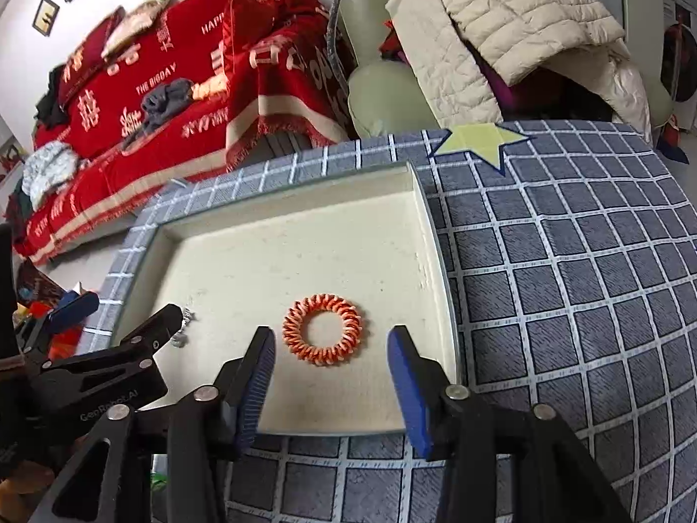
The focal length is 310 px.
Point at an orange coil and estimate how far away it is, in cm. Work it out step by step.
Location: (317, 303)
Endpoints: (309, 361), (334, 295)
Size in pixels = sqrt((334 - 309)^2 + (361 - 295)^2) = 71 px
Real size ≈ 4.9 cm
Distance = focal length * real size / size in pixels = 310 * 4.9 / 71 = 21.4 cm
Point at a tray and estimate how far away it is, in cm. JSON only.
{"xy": [356, 238], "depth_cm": 26.1}
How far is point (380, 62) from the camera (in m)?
0.658
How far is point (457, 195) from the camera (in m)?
0.257
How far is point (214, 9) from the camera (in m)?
1.015
